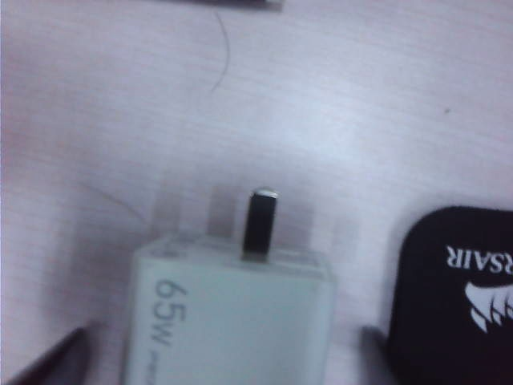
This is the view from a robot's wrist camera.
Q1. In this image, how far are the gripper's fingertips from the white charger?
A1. 2.0 centimetres

